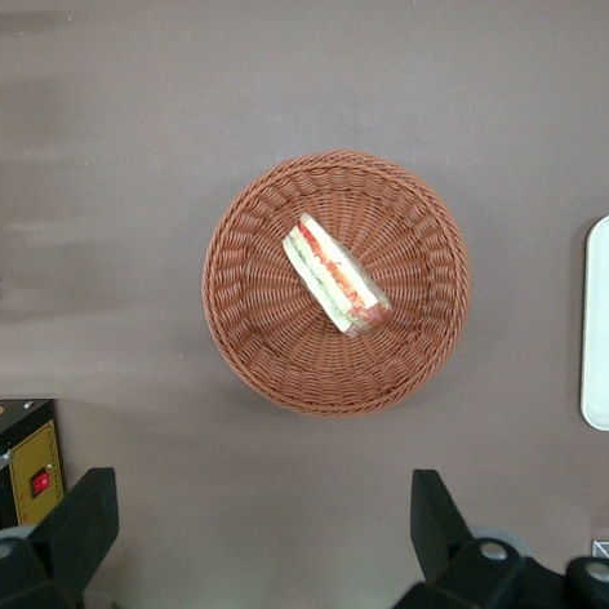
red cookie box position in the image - Red cookie box not visible
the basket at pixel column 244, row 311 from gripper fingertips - 441 mm
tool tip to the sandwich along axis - 344 mm
